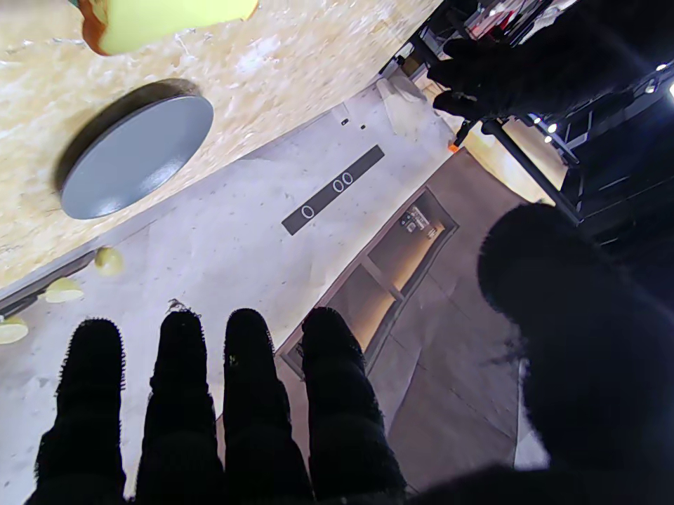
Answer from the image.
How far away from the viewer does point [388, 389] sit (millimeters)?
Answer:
718 millimeters.
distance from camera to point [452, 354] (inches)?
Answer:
34.0 inches.
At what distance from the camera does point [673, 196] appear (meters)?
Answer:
3.418 meters.
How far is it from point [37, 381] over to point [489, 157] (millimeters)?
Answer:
1285 millimeters.
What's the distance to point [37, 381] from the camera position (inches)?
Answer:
16.5 inches.
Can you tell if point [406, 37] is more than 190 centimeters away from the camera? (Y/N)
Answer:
N.
